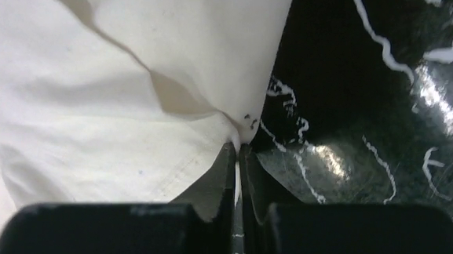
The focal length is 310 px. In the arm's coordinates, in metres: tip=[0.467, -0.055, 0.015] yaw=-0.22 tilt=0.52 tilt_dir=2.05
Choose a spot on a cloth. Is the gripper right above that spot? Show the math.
Cloth: pixel (133, 30)
Where the gripper would land: (237, 151)
Gap right in the picture ~ -0.045 m
Gap up in the picture ~ 0.056 m
Picture right, in the arm's axes = (cos(yaw), sin(yaw)) = (cos(-0.22), sin(-0.22)) = (0.976, -0.218)
Picture up, in the arm's axes = (-sin(yaw), cos(yaw)) = (0.218, 0.976)
Move = gap right * picture right + gap up * picture up = -0.045 * (0.976, -0.218) + 0.056 * (0.218, 0.976) = (-0.032, 0.064) m
Goal = tip + move = (0.467, -0.055) + (-0.032, 0.064) = (0.435, 0.009) m
Length of the move = sqrt((-0.032)**2 + 0.064**2) = 0.072 m
Lined up (within 0.02 m)? 0.072 >= 0.02, so no
